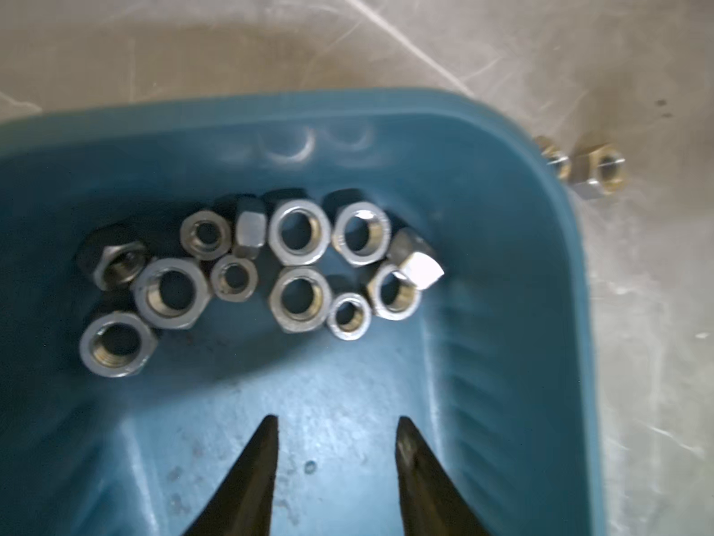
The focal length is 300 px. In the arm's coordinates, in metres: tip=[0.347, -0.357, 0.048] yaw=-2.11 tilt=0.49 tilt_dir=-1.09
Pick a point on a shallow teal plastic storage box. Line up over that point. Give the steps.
Shallow teal plastic storage box: at (506, 327)
Where the gripper would land: (308, 381)
Error right in the picture: about 0.064 m
Error up in the picture: about 0.027 m
Picture right, in the arm's axes = (cos(yaw), sin(yaw)) = (cos(-2.11), sin(-2.11)) = (-0.513, -0.858)
Picture up, in the arm's axes = (-sin(yaw), cos(yaw)) = (0.858, -0.513)
Move = error right * picture right + error up * picture up = 0.064 * (-0.513, -0.858) + 0.027 * (0.858, -0.513) = (-0.010, -0.069) m
Goal = tip + move = (0.347, -0.357) + (-0.010, -0.069) = (0.337, -0.426) m
Length of the move = sqrt((-0.010)^2 + (-0.069)^2) = 0.070 m
Lined up to begin with (within 0.02 m)? 0.070 >= 0.02, so no
